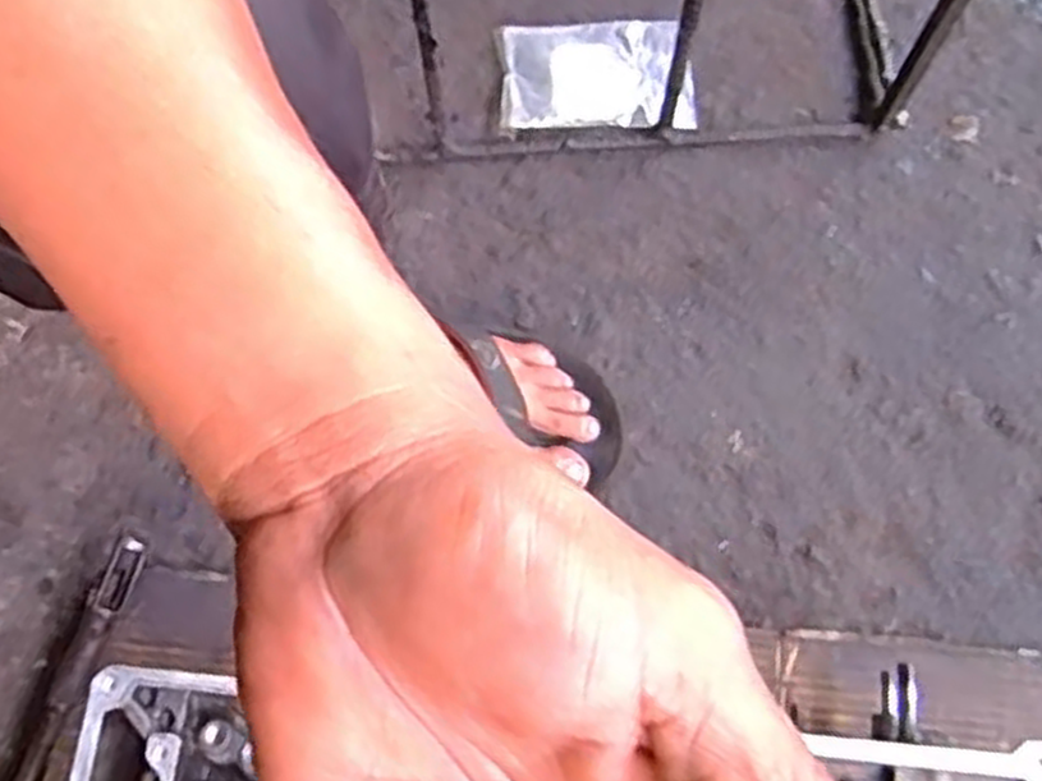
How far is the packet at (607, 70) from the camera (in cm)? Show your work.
Edge pixels: (501, 78), (692, 74)
True size ≈ 15.2 cm
Apparent size = √((692 − 501)² + (78 − 74)²) = 191 px
Focal length ≈ 1020 px
Distance = focal length × true size ÷ apparent size = 1020 × 15.2 ÷ 191 = 81.2 cm
